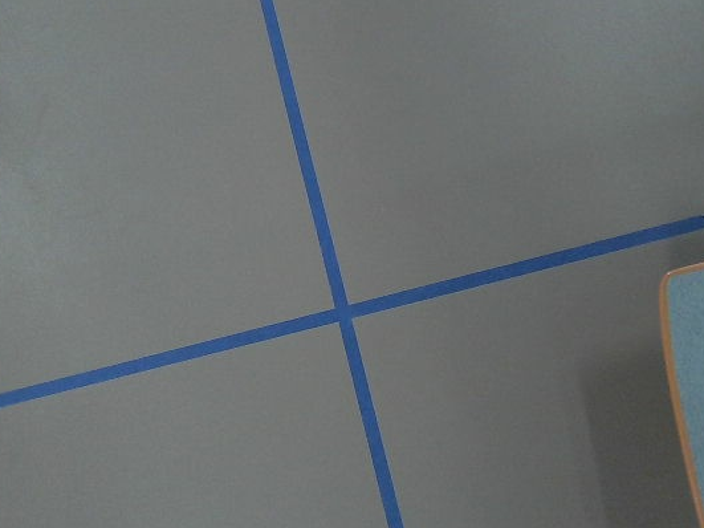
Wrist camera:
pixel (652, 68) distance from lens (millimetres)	465
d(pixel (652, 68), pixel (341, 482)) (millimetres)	382
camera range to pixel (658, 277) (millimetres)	441
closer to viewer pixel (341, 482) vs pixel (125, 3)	pixel (341, 482)
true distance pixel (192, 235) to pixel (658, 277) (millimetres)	342
